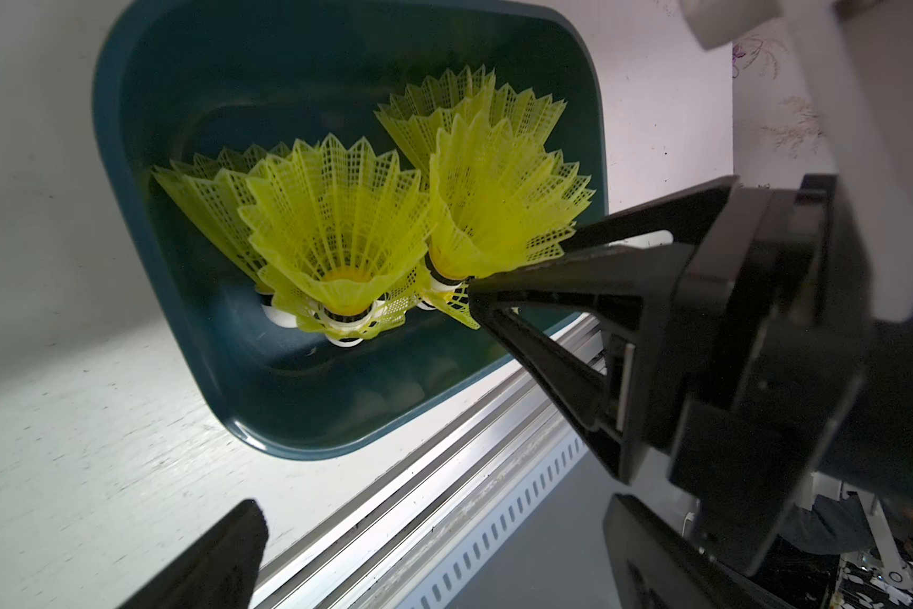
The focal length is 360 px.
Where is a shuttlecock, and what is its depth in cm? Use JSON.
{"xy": [338, 219], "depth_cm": 14.4}
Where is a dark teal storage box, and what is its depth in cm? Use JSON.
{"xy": [215, 73], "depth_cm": 14.5}
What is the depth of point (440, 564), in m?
0.279
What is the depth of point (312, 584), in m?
0.220
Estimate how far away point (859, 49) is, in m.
0.061
